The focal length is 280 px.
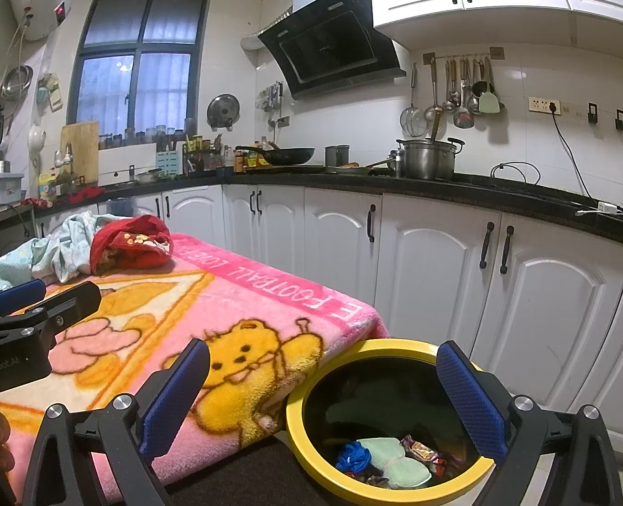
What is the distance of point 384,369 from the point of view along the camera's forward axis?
1.319ft

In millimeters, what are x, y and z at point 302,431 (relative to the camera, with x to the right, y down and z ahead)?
(-11, 186, 250)

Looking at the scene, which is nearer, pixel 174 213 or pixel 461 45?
pixel 461 45

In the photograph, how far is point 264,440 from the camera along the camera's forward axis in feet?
0.810

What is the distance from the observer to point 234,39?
197.8 cm

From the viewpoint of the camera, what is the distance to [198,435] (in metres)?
0.197

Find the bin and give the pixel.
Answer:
(397, 487)

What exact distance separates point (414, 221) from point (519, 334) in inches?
18.08

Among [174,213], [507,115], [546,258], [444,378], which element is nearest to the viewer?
[444,378]

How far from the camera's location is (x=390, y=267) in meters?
0.906

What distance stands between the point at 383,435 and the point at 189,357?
499 millimetres

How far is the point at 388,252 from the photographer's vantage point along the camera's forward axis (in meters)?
0.898

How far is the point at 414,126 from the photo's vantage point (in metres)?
1.249

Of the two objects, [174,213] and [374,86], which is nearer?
[374,86]

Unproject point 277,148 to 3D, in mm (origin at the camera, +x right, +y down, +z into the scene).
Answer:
(-189, -574, 1452)

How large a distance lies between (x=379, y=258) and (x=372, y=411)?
1.904 ft

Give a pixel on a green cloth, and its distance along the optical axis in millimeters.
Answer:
(397, 461), 339 millimeters

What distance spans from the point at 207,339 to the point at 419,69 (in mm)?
1512

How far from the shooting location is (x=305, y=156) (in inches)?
61.82
